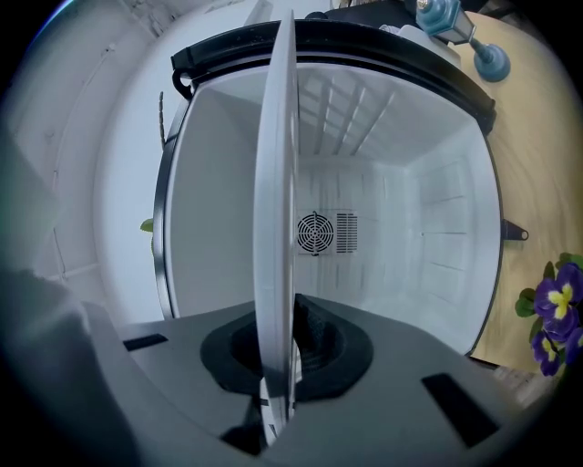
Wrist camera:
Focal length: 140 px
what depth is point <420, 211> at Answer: 28.5 cm.
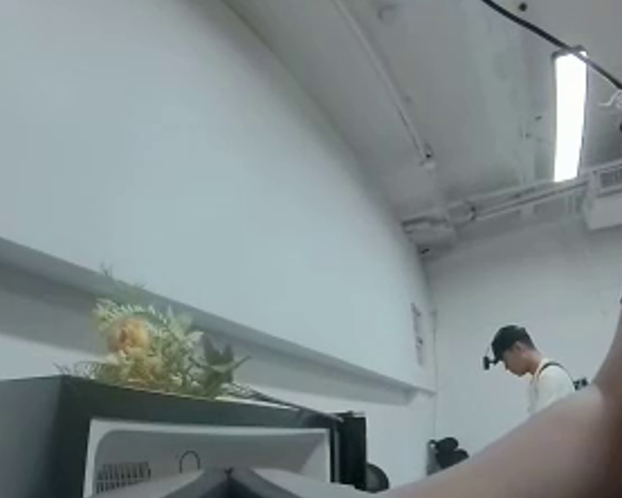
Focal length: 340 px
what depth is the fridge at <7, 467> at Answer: 13.3 cm.
